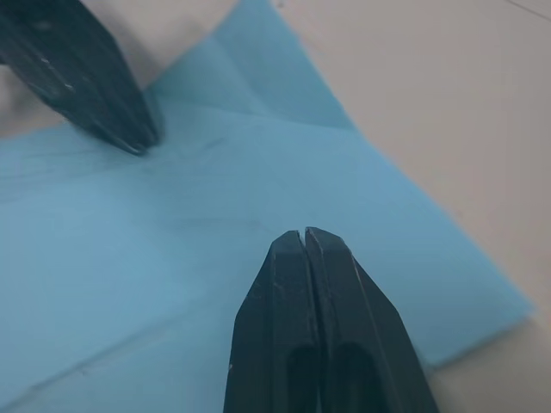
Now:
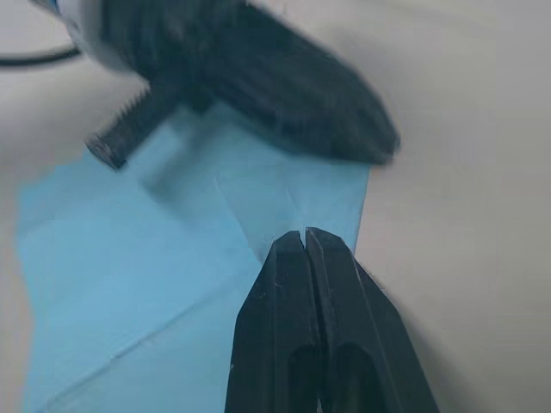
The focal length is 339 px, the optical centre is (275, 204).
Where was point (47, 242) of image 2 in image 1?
out of view
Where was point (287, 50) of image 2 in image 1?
moved
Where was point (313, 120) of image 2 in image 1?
moved
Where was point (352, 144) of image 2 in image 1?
moved
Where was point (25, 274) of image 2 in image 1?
out of view
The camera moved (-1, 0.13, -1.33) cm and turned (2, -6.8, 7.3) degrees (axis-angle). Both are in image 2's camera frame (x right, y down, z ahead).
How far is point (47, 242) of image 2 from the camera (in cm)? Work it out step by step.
Match in image 1: out of view, so can't triangulate
Depth ≈ 12.7 cm
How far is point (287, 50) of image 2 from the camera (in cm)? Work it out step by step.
Match in image 1: it moved, so can't triangulate
Depth ≈ 10.6 cm
